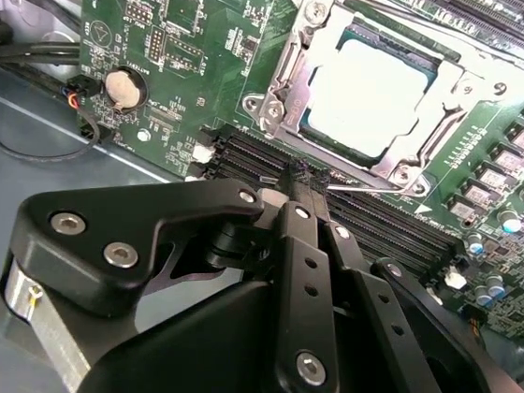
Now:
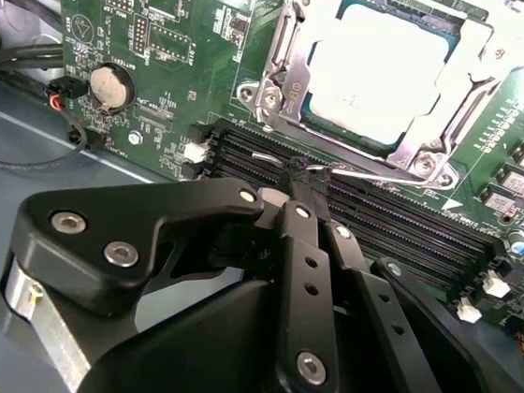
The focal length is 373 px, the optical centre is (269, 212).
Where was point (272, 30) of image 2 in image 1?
[279, 52]
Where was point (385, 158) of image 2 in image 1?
[369, 168]
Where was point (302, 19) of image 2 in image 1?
[306, 46]
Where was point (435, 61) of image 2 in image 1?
[416, 91]
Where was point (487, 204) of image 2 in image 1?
[452, 211]
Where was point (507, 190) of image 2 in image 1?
[469, 200]
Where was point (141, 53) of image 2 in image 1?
[156, 61]
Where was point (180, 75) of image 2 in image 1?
[191, 83]
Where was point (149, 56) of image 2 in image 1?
[163, 64]
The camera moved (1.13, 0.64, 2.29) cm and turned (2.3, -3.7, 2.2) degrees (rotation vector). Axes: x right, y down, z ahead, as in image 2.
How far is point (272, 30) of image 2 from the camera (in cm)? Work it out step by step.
Same point in image 1: (279, 52)
Lens distortion: small
Corrected for the turn = (279, 52) rotated by (-2.3, 3.7, -2.2) degrees = (297, 68)
Shift in y = 68 − 30 = 38 px
Pixels from centre = 68 − 212 = -144 px
Depth = (focal length × move down − pixels from centre × move ahead) ÷ shift = (373 × 0.64 − (-144) × 2.29) ÷ 38 = (238.72 − (-329.76)) ÷ 38 = 568.48 ÷ 38 = 15.0 cm
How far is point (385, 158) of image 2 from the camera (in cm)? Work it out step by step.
Same point in image 1: (369, 168)
Lens distortion: small
Corrected for the turn = (369, 168) rotated by (-2.3, 3.7, -2.2) degrees = (393, 178)
Shift in y = 178 − 158 = 20 px
Pixels from centre = 178 − 212 = -34 px
Depth = (focal length × move down − pixels from centre × move ahead) ÷ shift = (373 × 0.64 − (-34) × 2.29) ÷ 20 = (238.72 − (-77.86)) ÷ 20 = 316.58 ÷ 20 = 15.8 cm
